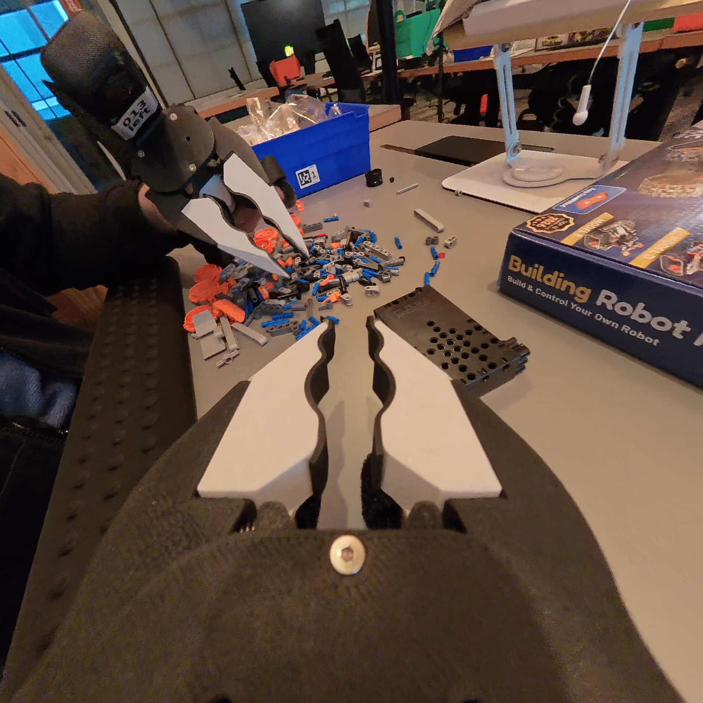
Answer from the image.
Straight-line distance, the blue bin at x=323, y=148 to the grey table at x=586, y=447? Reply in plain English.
Measured in 3D, the distance from the blue bin at x=323, y=148 to the grey table at x=586, y=447 is 0.581 meters.
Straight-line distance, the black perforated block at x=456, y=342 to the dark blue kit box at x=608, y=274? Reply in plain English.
Measured in 3D, the distance from the black perforated block at x=456, y=342 to the dark blue kit box at x=608, y=274 is 0.100 meters.
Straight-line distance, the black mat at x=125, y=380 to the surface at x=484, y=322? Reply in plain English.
Measured in 3D, the distance from the black mat at x=125, y=380 to the surface at x=484, y=322 is 0.323 meters.
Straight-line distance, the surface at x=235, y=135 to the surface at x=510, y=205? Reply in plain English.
Measured in 3D, the distance from the surface at x=235, y=135 to the surface at x=510, y=205 is 0.328 meters.
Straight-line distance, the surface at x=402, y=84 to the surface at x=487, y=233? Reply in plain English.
Measured in 3D, the distance from the surface at x=402, y=84 to the surface at x=487, y=233 is 2.798 meters.
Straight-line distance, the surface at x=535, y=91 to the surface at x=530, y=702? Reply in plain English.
Measured in 3D, the distance from the surface at x=535, y=91 to the surface at x=530, y=702 is 2.551 meters.
